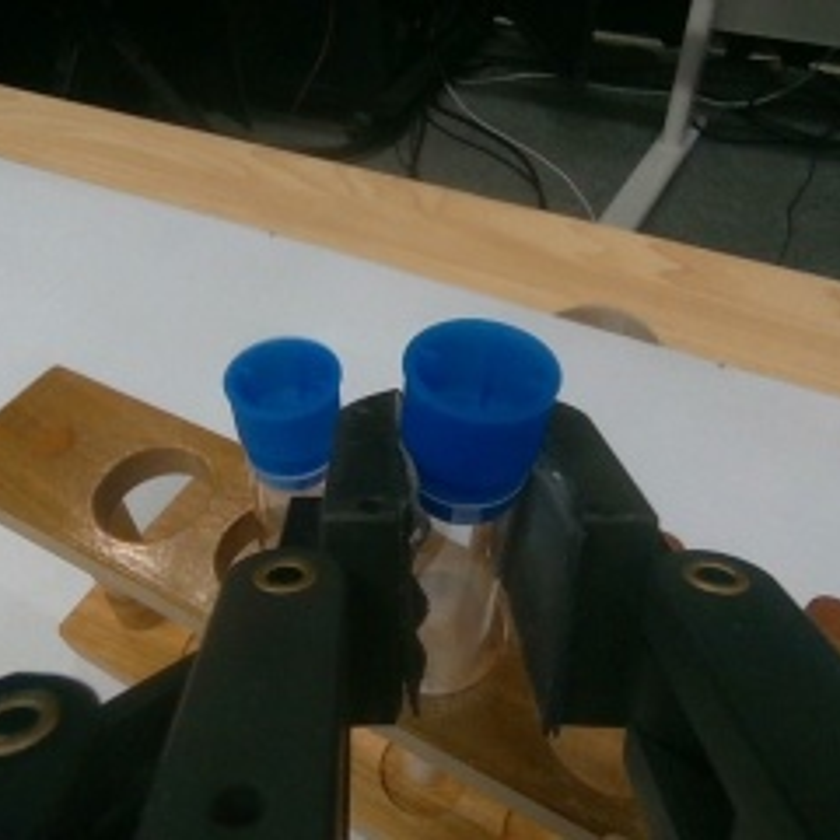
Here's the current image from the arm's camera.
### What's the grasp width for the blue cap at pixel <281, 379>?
1.2 cm

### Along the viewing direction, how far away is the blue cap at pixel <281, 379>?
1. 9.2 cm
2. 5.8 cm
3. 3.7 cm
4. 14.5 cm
1

